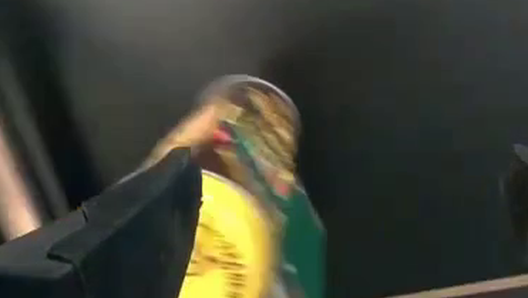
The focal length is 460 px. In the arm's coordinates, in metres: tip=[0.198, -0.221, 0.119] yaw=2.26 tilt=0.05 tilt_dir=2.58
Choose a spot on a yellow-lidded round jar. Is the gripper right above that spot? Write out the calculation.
Yellow-lidded round jar: at (236, 216)
Where the gripper would land: (320, 52)
Offset right in the picture: about -0.029 m
Offset up in the picture: about -0.016 m
Picture right, in the arm's axes = (cos(yaw), sin(yaw)) = (cos(2.26), sin(2.26)) = (-0.636, 0.772)
Picture up, in the arm's axes = (-sin(yaw), cos(yaw)) = (-0.772, -0.636)
Move = offset right * picture right + offset up * picture up = -0.029 * (-0.636, 0.772) + (-0.016) * (-0.772, -0.636) = (0.031, -0.012) m
New position = tip + move = (0.198, -0.221) + (0.031, -0.012) = (0.229, -0.233) m
Length of the move = sqrt(0.031^2 + (-0.012)^2) = 0.033 m
Lined up (within 0.02 m)? 0.033 >= 0.02, so no
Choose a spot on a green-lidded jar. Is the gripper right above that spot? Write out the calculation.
Green-lidded jar: at (303, 244)
Where the gripper would land: (320, 52)
Offset right in the picture: about -0.010 m
Offset up in the picture: about -0.064 m
Picture right, in the arm's axes = (cos(yaw), sin(yaw)) = (cos(2.26), sin(2.26)) = (-0.636, 0.772)
Picture up, in the arm's axes = (-sin(yaw), cos(yaw)) = (-0.772, -0.636)
Move = offset right * picture right + offset up * picture up = -0.010 * (-0.636, 0.772) + (-0.064) * (-0.772, -0.636) = (0.056, 0.033) m
New position = tip + move = (0.198, -0.221) + (0.056, 0.033) = (0.254, -0.188) m
Length of the move = sqrt(0.056^2 + 0.033^2) = 0.065 m
Lined up (within 0.02 m)? 0.065 >= 0.02, so no
